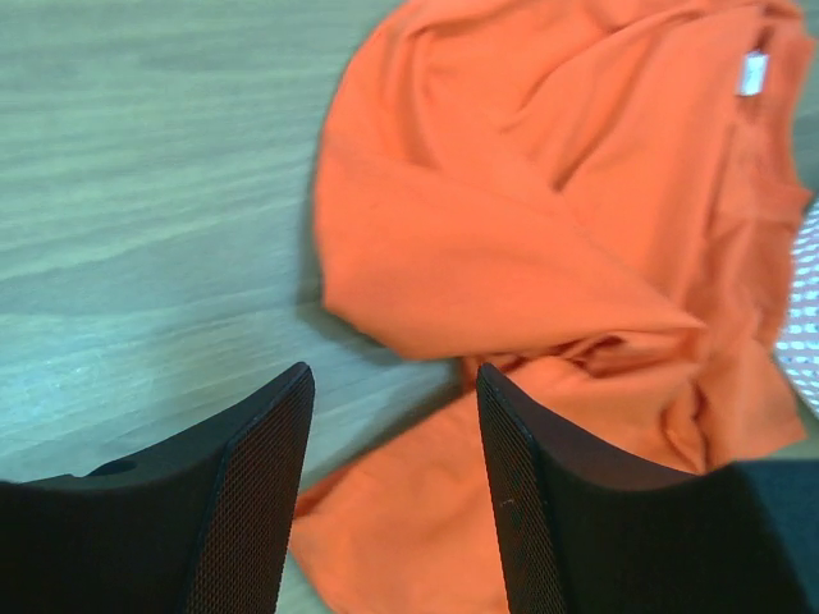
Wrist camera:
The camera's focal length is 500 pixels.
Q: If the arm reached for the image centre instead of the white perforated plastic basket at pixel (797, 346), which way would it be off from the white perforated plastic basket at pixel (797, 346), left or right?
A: Left
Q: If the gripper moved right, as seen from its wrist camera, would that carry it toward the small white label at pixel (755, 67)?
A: Yes
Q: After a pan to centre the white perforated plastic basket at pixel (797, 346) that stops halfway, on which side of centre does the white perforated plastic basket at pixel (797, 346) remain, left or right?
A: Right
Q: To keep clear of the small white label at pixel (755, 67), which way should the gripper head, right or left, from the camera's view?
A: Left
